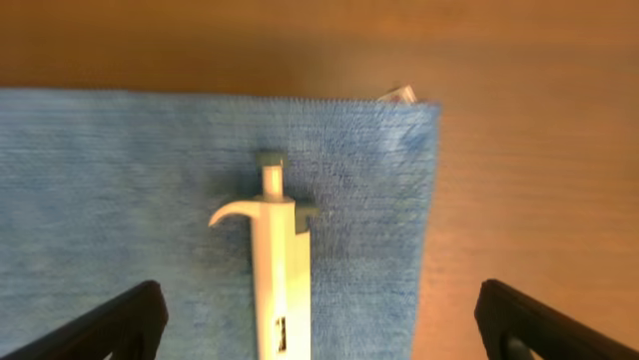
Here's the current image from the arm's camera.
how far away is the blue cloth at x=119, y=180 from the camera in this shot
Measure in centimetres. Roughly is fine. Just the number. 17
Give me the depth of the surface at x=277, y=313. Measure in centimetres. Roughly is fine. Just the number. 17
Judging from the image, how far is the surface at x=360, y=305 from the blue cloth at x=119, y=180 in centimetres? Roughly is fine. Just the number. 15
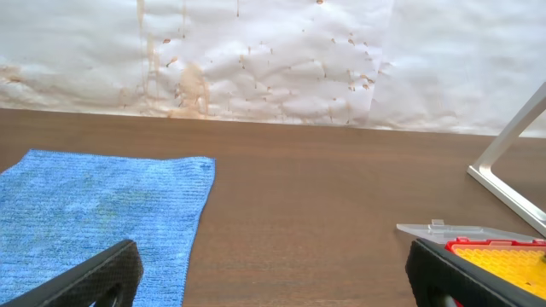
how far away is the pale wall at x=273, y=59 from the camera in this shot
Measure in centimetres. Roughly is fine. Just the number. 57
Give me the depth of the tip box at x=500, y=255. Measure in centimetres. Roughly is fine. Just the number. 28
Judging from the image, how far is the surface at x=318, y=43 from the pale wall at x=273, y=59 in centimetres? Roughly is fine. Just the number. 10
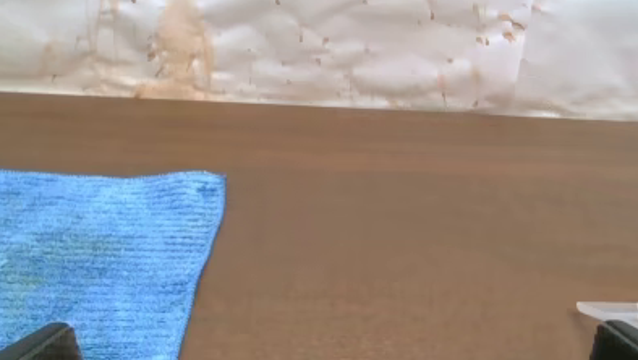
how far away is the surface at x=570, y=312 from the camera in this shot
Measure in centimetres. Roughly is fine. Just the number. 36
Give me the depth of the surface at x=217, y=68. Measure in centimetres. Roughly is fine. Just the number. 61
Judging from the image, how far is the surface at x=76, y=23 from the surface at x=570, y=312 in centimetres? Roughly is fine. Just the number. 55
